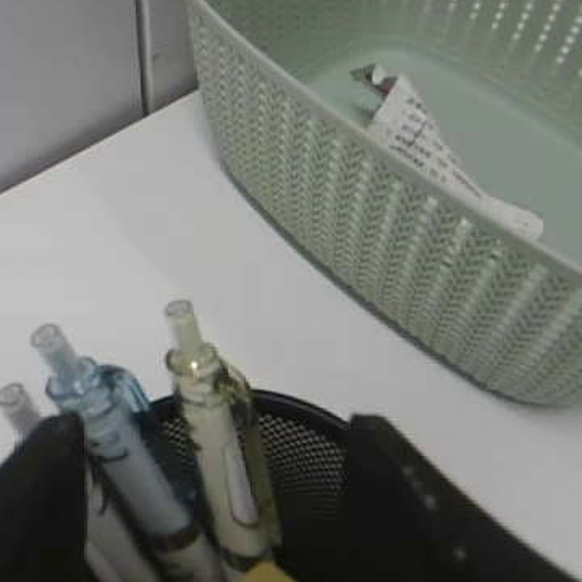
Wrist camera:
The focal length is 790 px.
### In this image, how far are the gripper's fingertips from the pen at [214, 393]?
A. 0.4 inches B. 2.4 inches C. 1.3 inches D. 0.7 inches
C.

